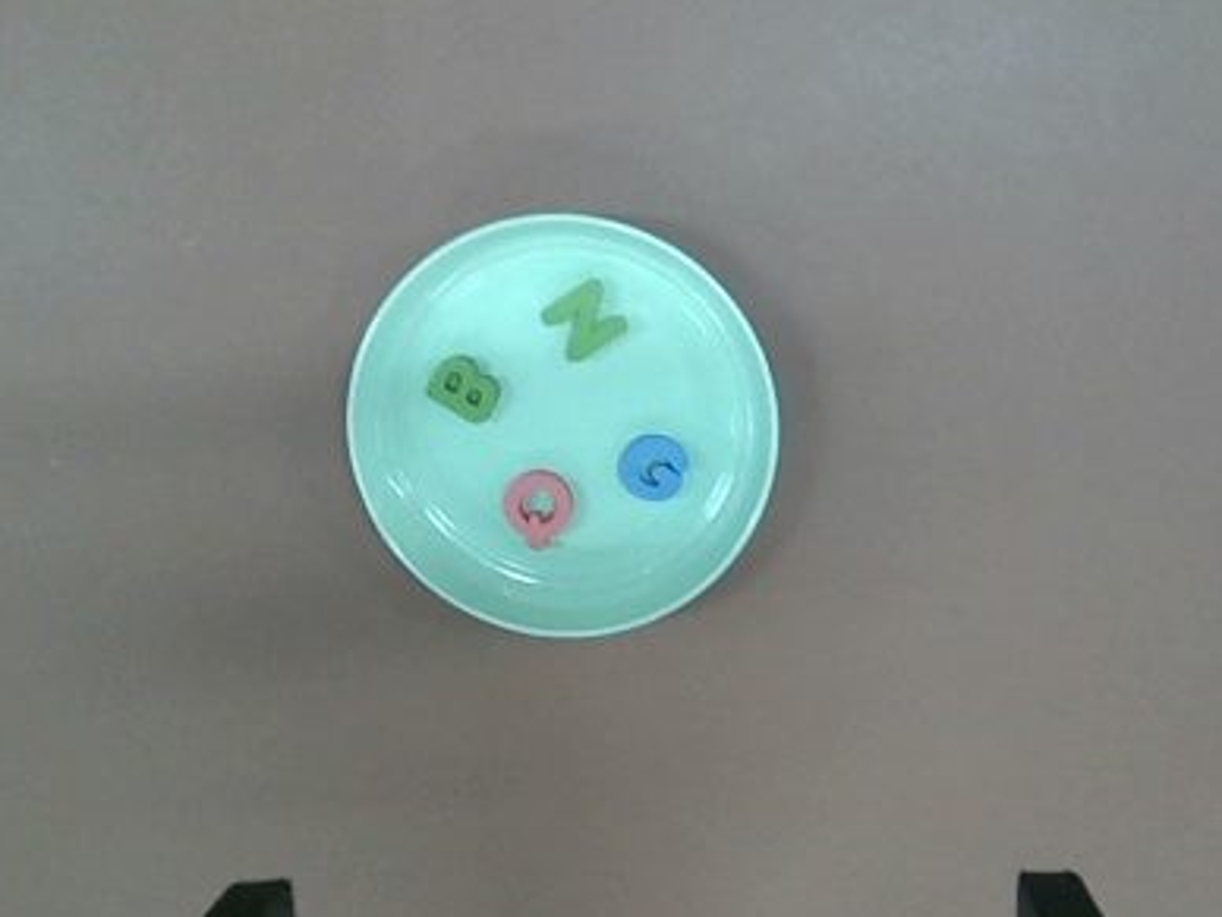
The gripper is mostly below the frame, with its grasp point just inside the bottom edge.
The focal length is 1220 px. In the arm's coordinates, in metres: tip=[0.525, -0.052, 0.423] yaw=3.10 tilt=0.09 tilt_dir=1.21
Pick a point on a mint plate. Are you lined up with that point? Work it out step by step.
Mint plate: pixel (672, 367)
Spot straight below the gripper: (732, 398)
Offset right in the image ≈ -0.028 m
Offset up in the image ≈ 0.015 m
Image right, in the arm's axes = (cos(yaw), sin(yaw)) = (cos(3.10), sin(3.10)) = (-0.999, 0.042)
Image up, in the arm's axes = (-sin(yaw), cos(yaw)) = (-0.042, -0.999)
Move = offset right · image right + offset up · image up = -0.028 · (-0.999, 0.042) + 0.015 · (-0.042, -0.999) = (0.027, -0.016) m
Target = tip + move = (0.525, -0.052) + (0.027, -0.016) = (0.552, -0.068) m
Distance to move = √(0.027² + (-0.016)²) = 0.031 m
Lined up (within 0.02 m)? 0.031 ≥ 0.02, so no
